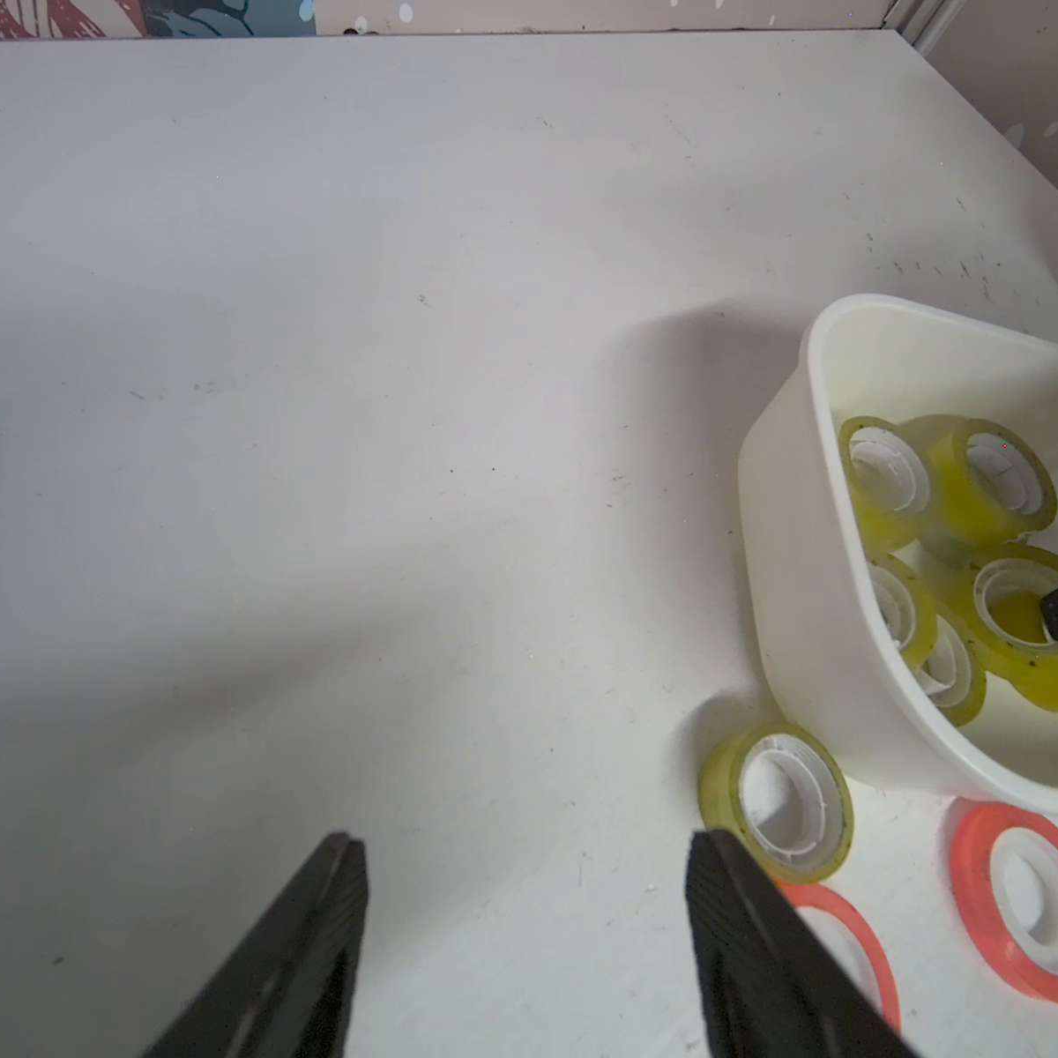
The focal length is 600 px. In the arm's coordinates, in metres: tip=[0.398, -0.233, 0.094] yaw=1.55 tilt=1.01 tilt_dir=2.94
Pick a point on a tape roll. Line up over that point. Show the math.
Tape roll: at (773, 787)
Spot straight below the gripper: (452, 865)
Offset right in the image: about 0.104 m
Offset up in the image: about 0.021 m
Image right, in the arm's axes = (cos(yaw), sin(yaw)) = (cos(1.55), sin(1.55)) = (0.021, 1.000)
Image up, in the arm's axes = (-sin(yaw), cos(yaw)) = (-1.000, 0.021)
Move = offset right * image right + offset up * image up = 0.104 * (0.021, 1.000) + 0.021 * (-1.000, 0.021) = (-0.019, 0.104) m
Target = tip + move = (0.398, -0.233) + (-0.019, 0.104) = (0.379, -0.129) m
Distance to move = sqrt((-0.019)^2 + 0.104^2) = 0.106 m
Lined up before moving (within 0.02 m)? 0.106 >= 0.02, so no
